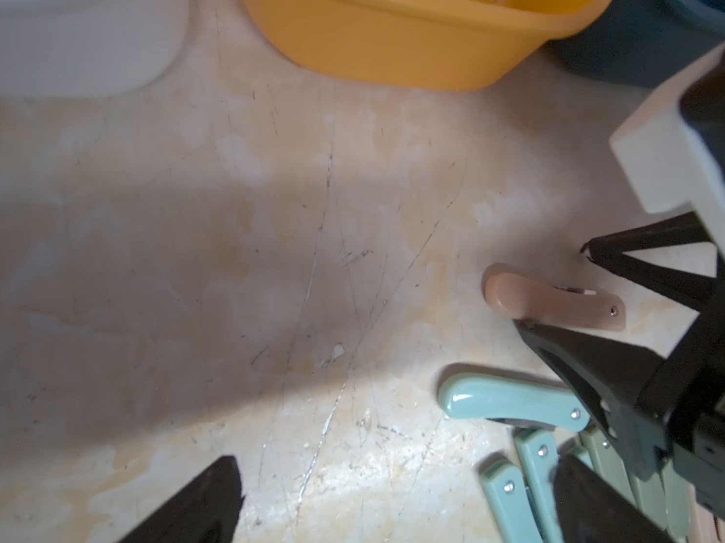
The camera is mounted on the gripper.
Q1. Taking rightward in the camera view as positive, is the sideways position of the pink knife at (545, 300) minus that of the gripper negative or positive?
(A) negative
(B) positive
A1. B

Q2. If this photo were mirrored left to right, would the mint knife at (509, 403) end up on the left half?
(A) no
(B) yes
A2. B

